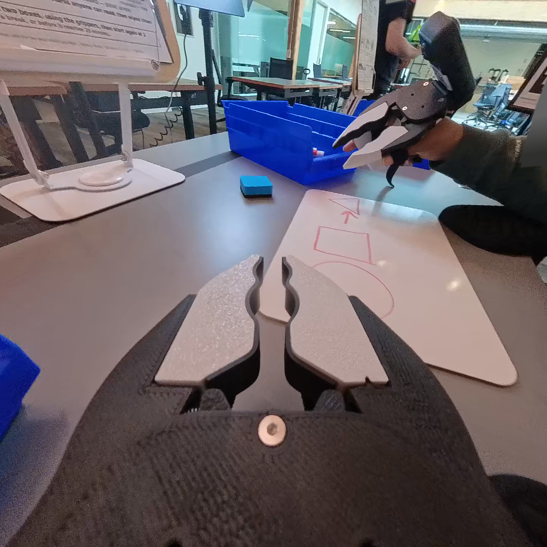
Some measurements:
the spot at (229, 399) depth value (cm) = 7.3
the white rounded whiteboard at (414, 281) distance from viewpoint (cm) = 26.8
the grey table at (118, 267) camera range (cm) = 24.5
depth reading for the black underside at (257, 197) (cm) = 40.3
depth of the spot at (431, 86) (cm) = 31.8
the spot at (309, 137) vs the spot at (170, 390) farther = spot at (309, 137)
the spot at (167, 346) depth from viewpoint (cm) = 7.3
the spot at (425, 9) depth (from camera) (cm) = 479.1
